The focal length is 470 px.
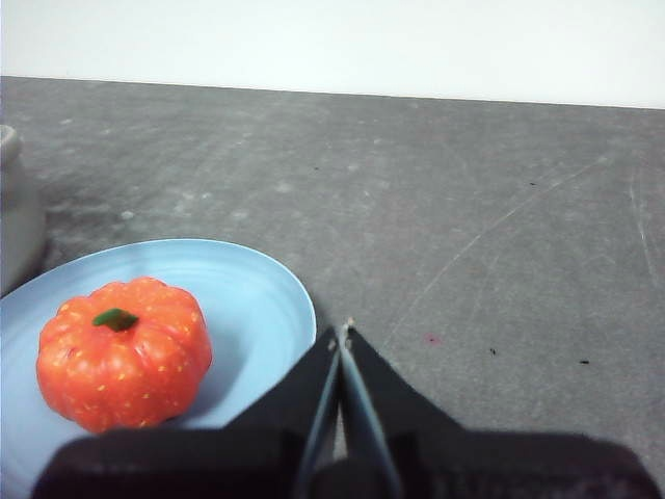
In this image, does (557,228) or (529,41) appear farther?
(529,41)

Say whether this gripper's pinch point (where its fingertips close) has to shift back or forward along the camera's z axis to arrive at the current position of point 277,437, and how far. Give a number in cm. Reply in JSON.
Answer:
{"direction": "back", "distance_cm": 7.8}

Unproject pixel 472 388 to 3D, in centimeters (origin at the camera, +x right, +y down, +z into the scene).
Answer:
(7.4, 7.9, 26.5)

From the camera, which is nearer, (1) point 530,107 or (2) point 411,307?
(2) point 411,307

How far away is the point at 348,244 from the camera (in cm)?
38.4

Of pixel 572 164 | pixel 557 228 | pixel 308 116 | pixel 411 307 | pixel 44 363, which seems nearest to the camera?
pixel 44 363

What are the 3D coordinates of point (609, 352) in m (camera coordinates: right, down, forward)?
(0.163, 0.064, 0.286)

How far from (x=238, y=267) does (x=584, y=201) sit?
1.073ft

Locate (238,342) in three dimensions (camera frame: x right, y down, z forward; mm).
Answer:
(-64, 59, 292)

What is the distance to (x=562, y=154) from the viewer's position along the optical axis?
0.538 meters

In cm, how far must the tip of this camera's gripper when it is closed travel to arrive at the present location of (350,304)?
19.1

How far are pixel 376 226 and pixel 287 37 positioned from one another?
44.4cm

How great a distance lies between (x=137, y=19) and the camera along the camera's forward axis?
2.422 feet

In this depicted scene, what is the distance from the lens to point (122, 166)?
0.509m

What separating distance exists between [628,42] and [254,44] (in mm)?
532

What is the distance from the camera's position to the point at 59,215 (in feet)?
1.383

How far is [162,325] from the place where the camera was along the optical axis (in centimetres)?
22.6

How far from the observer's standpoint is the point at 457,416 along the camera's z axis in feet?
0.820

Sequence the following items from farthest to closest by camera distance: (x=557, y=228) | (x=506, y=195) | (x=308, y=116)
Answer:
(x=308, y=116) > (x=506, y=195) > (x=557, y=228)

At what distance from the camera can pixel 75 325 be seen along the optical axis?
0.734 feet

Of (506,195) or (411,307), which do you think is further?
(506,195)

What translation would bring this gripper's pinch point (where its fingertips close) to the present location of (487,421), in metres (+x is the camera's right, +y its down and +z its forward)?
(0.077, 0.065, 0.114)

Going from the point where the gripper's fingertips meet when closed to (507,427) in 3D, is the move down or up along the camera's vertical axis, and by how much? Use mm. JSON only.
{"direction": "down", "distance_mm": 67}

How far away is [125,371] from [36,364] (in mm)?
45

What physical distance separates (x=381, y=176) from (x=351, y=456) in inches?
15.96

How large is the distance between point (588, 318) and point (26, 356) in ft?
1.158

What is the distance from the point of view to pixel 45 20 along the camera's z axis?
76.4cm
